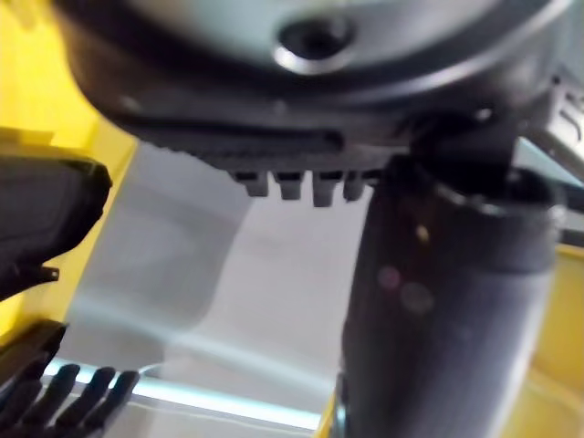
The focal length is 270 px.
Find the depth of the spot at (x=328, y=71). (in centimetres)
4.4 centimetres
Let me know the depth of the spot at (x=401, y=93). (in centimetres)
4.5 centimetres
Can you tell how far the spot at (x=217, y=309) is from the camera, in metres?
0.682 metres
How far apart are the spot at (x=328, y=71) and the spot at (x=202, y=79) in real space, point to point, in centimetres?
2.1 centimetres
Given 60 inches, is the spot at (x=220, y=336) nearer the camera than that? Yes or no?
yes
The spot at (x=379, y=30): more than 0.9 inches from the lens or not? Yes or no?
yes
